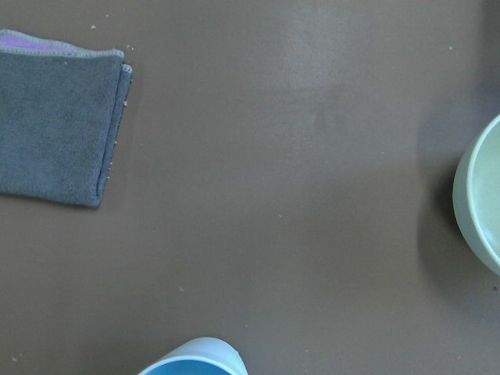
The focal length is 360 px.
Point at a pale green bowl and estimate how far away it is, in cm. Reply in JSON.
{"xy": [481, 204], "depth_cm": 27.3}
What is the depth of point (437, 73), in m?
0.298
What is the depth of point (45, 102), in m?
0.284
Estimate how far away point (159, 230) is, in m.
0.278
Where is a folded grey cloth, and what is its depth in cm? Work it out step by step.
Location: (55, 118)
Endpoints: (41, 199), (67, 44)
Apparent size = √((67 - 41)² + (199 - 44)²) = 157 px
Physical size ≈ 12.7 cm
Depth = focal length · physical size / apparent size = 360 · 12.7 / 157 = 29.1 cm
